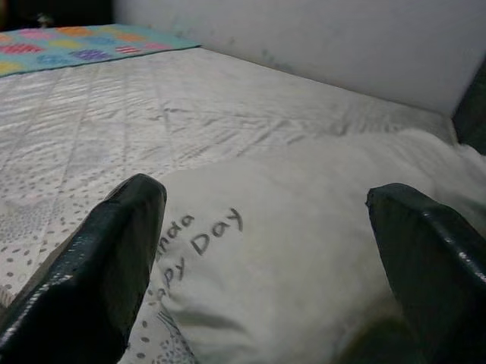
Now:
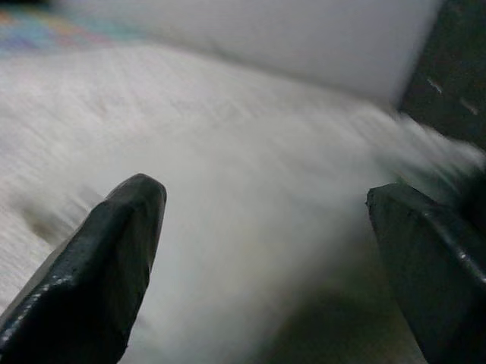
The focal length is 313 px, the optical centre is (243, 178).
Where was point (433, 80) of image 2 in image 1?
out of view
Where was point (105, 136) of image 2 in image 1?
[169, 145]
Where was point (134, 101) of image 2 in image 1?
[192, 110]
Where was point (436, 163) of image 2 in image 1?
out of view
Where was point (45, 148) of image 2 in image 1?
[121, 155]
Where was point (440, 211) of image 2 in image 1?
on the gripper
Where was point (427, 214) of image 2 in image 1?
on the gripper
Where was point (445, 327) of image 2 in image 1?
on the gripper
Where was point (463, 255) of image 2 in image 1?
on the gripper
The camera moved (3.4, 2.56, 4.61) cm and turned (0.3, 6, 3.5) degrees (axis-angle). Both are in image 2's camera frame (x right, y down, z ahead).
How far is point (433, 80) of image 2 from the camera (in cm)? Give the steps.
Same point in image 1: out of view, so can't triangulate
Depth: about 84.1 cm
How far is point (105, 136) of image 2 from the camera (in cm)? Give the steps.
Same point in image 1: (169, 145)
Lens distortion: small
With the camera's turn undone = (169, 145) rotated by (-0.3, -6, -3.5) degrees = (132, 151)
Shift in x = 132 - 105 = 27 px
Pixels from centre = 132 - 243 = -111 px
Depth = (focal length * move right - pixels from centre * move ahead) / shift = (313 * 3.4 - (-111) * 4.61) / 27 = (1064.2 - (-511.71)) / 27 = 1575.91 / 27 = 58.4 cm
